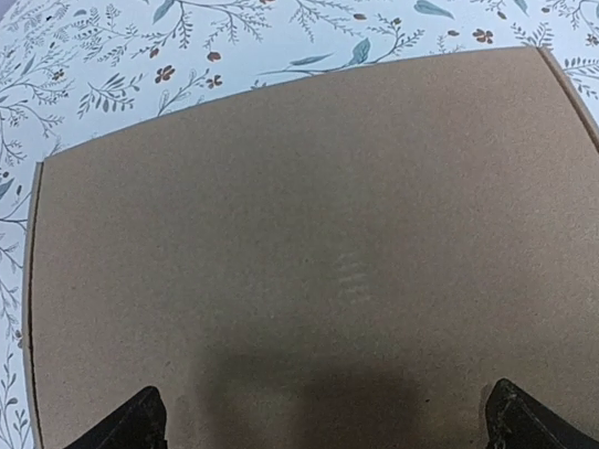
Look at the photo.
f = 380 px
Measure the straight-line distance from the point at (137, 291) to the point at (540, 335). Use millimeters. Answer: roughly 140 mm
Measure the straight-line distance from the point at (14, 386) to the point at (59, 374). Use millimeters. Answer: roughly 122 mm
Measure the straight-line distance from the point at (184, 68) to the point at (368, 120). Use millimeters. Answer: roughly 175 mm
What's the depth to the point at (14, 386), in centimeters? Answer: I'd estimate 18.4 cm.
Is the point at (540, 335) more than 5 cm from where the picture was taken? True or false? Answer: true
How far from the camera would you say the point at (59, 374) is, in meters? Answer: Around 0.120 m.
